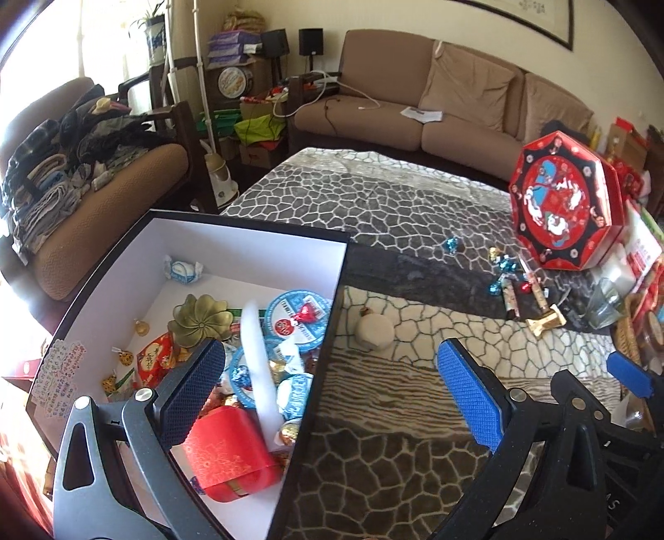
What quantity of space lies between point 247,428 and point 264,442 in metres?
0.025

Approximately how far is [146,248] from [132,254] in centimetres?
2.8

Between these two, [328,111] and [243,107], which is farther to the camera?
[243,107]

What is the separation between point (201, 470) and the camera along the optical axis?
0.128 metres

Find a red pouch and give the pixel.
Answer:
[226, 452]

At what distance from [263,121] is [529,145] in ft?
4.205

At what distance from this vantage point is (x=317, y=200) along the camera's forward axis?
0.505 meters

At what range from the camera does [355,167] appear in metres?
0.612

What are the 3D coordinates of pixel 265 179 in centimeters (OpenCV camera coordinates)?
(-15.3, -20.8, 56.7)

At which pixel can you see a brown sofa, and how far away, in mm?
(415, 104), 1234 mm

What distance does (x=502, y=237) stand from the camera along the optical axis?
0.447 metres

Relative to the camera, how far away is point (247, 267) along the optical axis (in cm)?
32.6

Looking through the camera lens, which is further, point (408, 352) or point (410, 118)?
point (410, 118)

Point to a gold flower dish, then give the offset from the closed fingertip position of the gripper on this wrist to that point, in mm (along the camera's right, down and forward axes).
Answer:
(199, 320), offset (-166, 32, 160)

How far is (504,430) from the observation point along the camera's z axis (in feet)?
0.170

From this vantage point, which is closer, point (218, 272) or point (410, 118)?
point (218, 272)

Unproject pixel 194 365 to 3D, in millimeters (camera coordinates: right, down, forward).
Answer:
(-53, 38, 84)

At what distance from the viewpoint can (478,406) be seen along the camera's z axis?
6.9cm

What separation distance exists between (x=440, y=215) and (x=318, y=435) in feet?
1.471

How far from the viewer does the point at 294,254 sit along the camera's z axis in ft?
0.949
